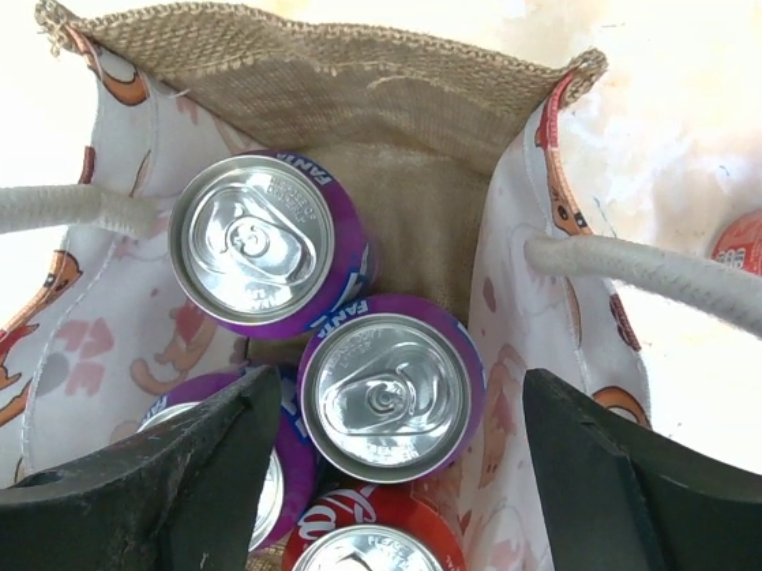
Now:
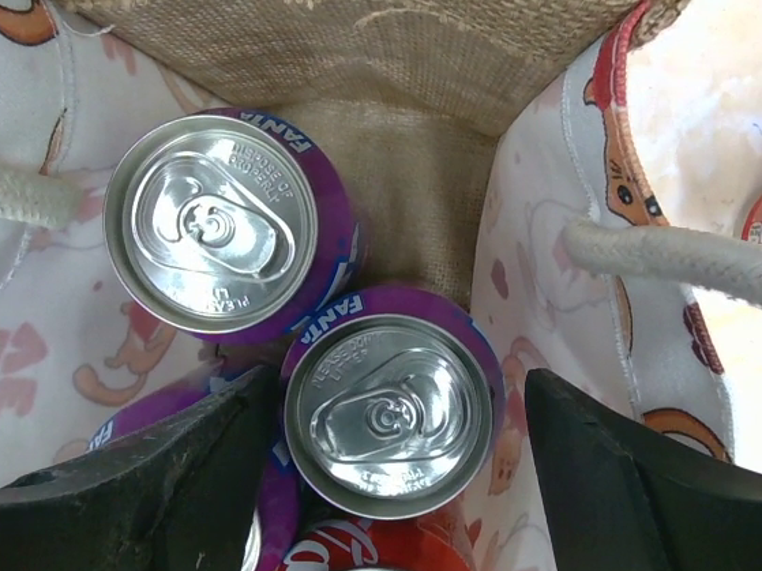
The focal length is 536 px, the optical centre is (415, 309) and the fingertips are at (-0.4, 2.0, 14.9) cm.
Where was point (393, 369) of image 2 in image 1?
[391, 358]
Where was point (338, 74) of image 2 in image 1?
[356, 122]
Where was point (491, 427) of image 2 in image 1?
[470, 409]
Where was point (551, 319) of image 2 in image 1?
[526, 324]
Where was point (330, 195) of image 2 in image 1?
[345, 219]
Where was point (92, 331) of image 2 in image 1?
[146, 330]
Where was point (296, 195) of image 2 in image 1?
[318, 218]
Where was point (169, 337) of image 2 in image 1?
[207, 340]
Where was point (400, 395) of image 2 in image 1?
[395, 379]
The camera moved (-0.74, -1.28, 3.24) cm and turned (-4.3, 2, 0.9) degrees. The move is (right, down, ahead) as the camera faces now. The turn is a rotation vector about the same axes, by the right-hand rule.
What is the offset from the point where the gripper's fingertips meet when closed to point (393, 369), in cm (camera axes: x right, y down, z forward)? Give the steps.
Same point in image 1: (391, 358)
Lens distortion: small
Corrected for the turn = (391, 358) rotated by (4.3, -2, -0.9) degrees = (373, 318)
Shift in y = 318 - 369 = -51 px
Pixels from centre = 318 - 309 = 9 px
Depth = (focal length · move down - pixels from centre · move ahead) / shift = (536 · (-1.28) - 9 · 3.24) / (-51) = (-686.08 - 29.16) / (-51) = -715.24 / (-51) = 14.0 cm
Right of the camera = (x - centre x) · depth / focal length = (393 - 415) · 14.0 / 536 = -0.6 cm
Down from the camera = (y - centre y) · depth / focal length = (369 - 309) · 14.0 / 536 = 1.6 cm
From the fingertips = (right, down, depth) - fingertips = (-0.6, 1.6, 14.0) - (-0.4, 2.0, 14.9) = (-0.2, -0.4, -0.9) cm
Between the fingers? yes
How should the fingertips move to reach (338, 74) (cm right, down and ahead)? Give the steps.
Same point in image 1: (356, 122)
Lens distortion: small
Corrected for the turn = (356, 122) rotated by (4.3, -2, -0.9) degrees = (332, 76)
Shift in x = 332 - 338 = -6 px, too small to triangulate
Estimated depth ≈ 18.3 cm
Right of the camera = (x - centre x) · depth / focal length = (338 - 415) · 18.3 / 536 = -2.6 cm
Down from the camera = (y - centre y) · depth / focal length = (74 - 309) · 18.3 / 536 = -8.0 cm
From the fingertips = (right, down, depth) - fingertips = (-2.6, -8.0, 18.3) - (-0.4, 2.0, 14.9) = (-2.2, -10.0, 3.4) cm
Between the fingers? no
